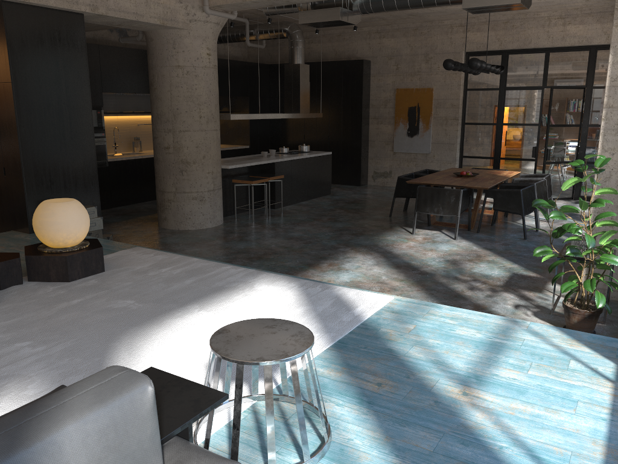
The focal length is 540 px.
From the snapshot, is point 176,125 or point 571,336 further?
point 176,125

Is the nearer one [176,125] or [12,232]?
[12,232]

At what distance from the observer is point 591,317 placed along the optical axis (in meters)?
4.49

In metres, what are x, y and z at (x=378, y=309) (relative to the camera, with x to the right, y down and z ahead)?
(0.51, 0.57, 3.94)

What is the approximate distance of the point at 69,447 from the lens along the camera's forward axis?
131 cm

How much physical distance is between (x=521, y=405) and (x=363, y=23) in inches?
439

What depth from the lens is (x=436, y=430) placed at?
97.0 inches

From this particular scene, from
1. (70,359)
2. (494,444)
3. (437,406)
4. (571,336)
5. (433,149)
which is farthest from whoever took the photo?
(433,149)

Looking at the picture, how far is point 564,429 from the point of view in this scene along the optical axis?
247cm

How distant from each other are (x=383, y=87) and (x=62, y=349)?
11051 millimetres

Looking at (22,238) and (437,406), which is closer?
(437,406)

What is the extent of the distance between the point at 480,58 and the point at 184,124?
713 centimetres

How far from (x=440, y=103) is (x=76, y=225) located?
31.6 ft

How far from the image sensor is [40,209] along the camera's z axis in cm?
455

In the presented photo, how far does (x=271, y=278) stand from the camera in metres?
4.63

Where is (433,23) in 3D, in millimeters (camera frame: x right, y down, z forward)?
(2801, -4687, 12030)

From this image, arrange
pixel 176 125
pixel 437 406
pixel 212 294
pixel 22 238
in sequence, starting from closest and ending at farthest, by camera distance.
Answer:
pixel 437 406 → pixel 212 294 → pixel 22 238 → pixel 176 125

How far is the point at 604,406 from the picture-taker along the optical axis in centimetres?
267

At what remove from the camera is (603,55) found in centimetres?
1065

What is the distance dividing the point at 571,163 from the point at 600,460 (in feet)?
9.44

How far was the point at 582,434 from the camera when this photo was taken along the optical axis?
96.0 inches

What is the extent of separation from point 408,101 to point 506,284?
7.66 m

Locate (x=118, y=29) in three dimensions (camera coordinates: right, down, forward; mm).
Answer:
(-3991, -4244, 11218)
